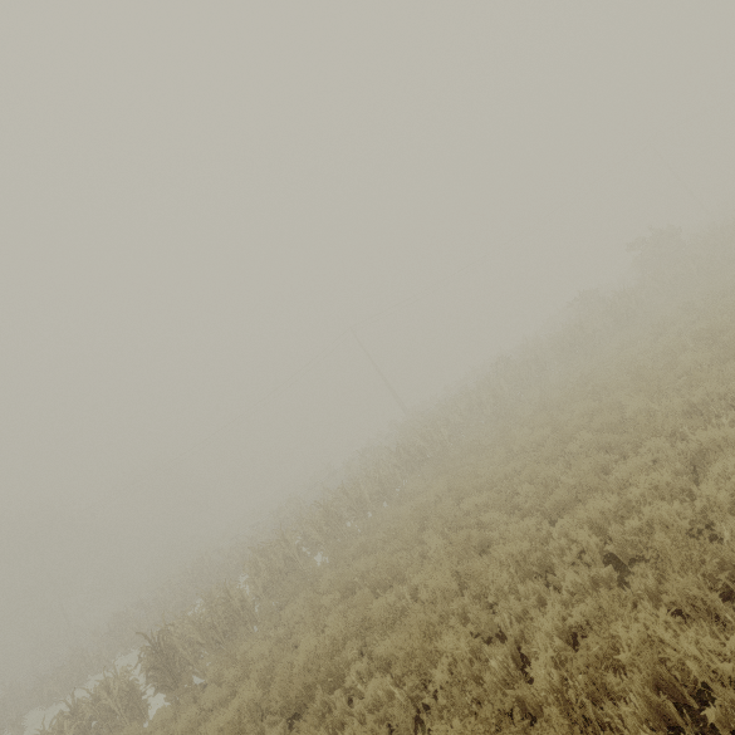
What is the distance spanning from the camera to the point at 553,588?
5.60 m

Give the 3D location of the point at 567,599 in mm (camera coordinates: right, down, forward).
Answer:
(2520, 2938, 4911)

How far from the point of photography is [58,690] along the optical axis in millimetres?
20625

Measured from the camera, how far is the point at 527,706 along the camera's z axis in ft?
13.4

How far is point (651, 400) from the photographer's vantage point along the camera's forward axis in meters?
8.78

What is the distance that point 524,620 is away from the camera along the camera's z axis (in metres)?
5.07

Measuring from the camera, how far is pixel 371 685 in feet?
17.7

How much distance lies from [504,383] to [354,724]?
53.6ft

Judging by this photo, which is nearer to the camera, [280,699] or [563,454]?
[280,699]

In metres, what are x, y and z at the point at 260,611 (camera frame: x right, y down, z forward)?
(-3.15, 7.29, 11.91)

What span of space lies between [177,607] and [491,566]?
23074 millimetres

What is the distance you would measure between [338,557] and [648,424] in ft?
29.6

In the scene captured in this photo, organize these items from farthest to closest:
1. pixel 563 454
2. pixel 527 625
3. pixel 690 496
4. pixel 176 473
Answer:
pixel 176 473, pixel 563 454, pixel 690 496, pixel 527 625

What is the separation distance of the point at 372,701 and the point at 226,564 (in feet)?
62.4

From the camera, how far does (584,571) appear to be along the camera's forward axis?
5.01 meters

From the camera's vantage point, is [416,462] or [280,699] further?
[416,462]

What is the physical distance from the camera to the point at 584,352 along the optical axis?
1883 centimetres

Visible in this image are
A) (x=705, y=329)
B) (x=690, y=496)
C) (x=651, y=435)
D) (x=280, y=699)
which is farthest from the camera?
(x=705, y=329)

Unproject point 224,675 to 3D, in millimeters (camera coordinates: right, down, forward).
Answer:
(-3203, 6968, 9017)

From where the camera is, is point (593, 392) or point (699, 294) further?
point (699, 294)

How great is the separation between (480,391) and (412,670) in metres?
16.4

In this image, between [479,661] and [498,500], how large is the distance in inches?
159

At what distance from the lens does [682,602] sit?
3.86 m
